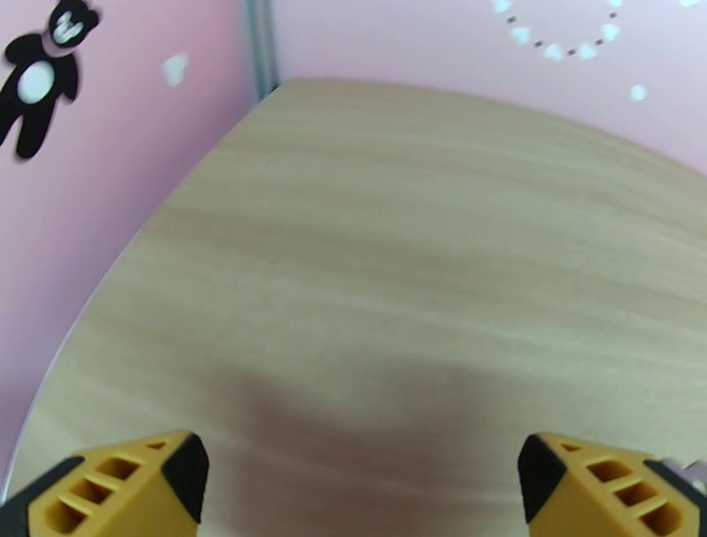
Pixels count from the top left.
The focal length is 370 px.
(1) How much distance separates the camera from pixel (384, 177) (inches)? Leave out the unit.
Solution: 11.6
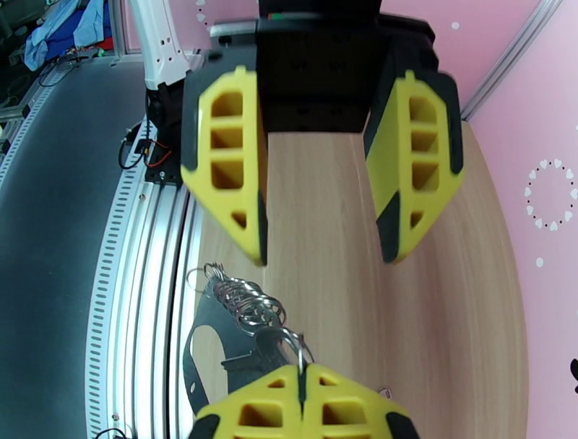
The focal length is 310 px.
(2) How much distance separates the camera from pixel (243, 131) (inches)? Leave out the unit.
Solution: 3.5
